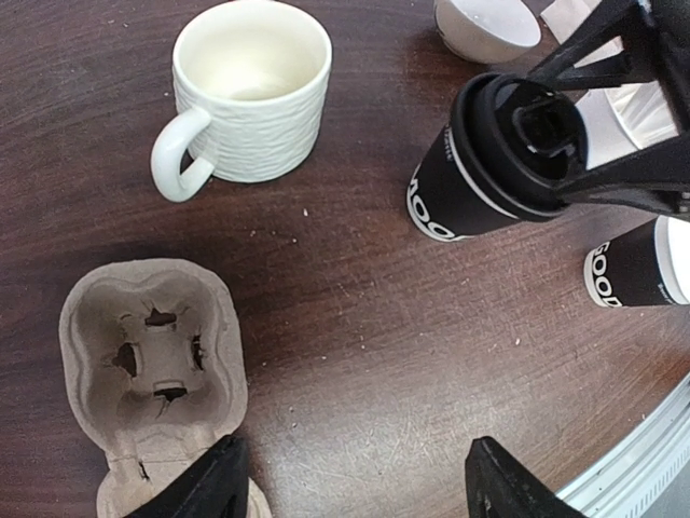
Input: the depth at the cardboard cup carrier @ (151, 367)?
Output: 0.198 m
Input: Should the TCP slide left or right to align with the cardboard cup carrier @ (151, 367)?
Output: left
